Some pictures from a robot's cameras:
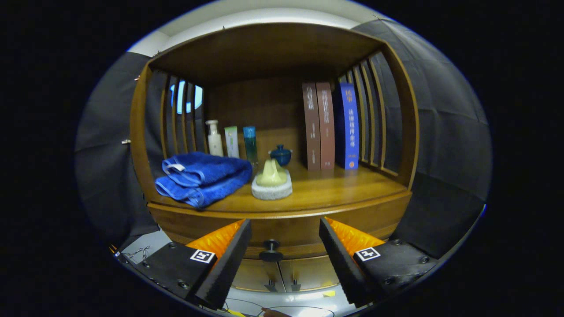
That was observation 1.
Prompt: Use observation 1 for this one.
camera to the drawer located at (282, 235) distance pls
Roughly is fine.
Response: 0.19 metres.

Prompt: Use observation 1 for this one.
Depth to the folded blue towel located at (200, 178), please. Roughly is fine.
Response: 0.22 metres.

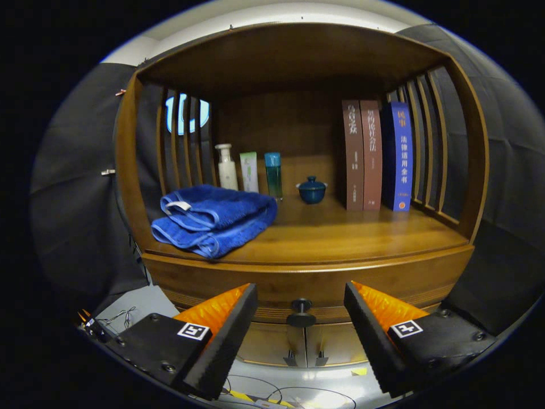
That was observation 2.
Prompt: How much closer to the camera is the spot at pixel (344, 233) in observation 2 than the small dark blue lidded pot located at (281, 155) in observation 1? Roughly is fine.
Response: 0.14 metres.

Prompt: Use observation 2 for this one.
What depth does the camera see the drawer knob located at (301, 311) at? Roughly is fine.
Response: 0.19 metres.

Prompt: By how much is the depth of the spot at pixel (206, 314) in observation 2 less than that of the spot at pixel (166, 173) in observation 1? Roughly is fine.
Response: 0.14 metres.

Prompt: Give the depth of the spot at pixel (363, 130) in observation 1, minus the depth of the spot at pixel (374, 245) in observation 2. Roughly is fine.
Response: 0.15 metres.

